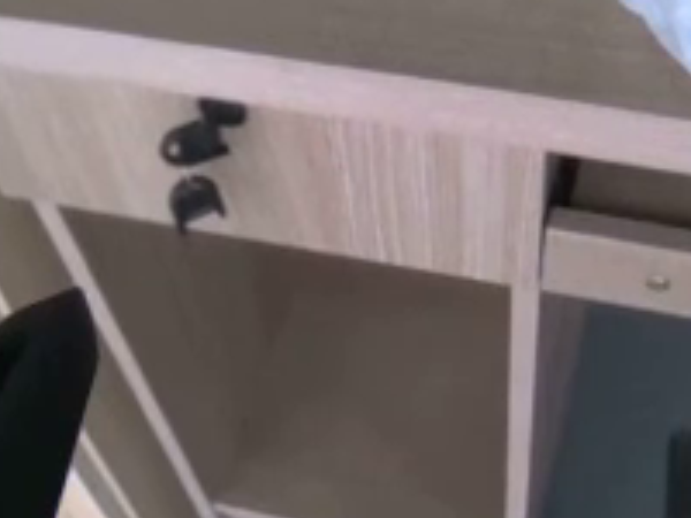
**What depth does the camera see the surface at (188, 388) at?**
0.909 metres.

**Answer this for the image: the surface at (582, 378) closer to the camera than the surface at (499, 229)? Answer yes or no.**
No.

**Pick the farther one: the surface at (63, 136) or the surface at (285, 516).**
The surface at (285, 516).

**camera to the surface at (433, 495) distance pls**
1.000 metres.

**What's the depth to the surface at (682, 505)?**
1.098 metres.

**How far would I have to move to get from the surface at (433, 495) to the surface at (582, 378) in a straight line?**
0.273 metres.

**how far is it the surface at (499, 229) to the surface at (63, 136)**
0.220 metres.

